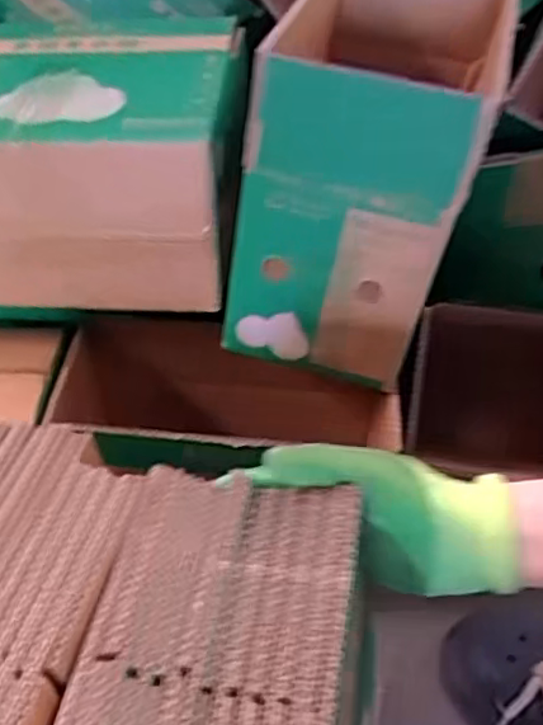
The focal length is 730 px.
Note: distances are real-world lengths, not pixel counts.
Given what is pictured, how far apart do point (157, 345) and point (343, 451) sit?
0.30m

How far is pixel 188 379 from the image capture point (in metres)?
0.69

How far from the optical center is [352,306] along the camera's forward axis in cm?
54.3

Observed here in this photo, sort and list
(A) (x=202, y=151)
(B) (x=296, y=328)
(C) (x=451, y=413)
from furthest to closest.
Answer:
(C) (x=451, y=413) → (B) (x=296, y=328) → (A) (x=202, y=151)

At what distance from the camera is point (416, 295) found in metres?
0.53

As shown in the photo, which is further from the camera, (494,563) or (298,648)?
(494,563)

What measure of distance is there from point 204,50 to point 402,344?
27.3cm

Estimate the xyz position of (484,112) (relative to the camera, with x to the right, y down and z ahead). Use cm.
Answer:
(11.7, -13.6, 44.9)

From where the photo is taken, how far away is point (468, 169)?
18.59 inches

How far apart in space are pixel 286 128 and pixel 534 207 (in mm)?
303

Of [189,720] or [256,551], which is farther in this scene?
[256,551]

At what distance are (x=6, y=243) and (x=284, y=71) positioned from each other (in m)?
0.24

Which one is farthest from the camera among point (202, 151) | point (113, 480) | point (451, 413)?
point (451, 413)

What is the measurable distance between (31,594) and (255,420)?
0.36 meters

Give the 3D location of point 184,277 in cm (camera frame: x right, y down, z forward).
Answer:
(-6.6, -6.2, 56.1)

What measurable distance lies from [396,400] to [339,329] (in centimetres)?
8.2

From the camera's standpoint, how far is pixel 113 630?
0.36 m

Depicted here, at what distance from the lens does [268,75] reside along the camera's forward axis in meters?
0.45

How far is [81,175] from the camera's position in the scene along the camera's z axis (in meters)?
0.51

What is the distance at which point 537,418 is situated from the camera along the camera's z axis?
90.8 cm

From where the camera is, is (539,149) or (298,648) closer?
(298,648)

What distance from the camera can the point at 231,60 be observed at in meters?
0.60

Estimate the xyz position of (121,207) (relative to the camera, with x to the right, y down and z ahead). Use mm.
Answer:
(-106, -106, 525)
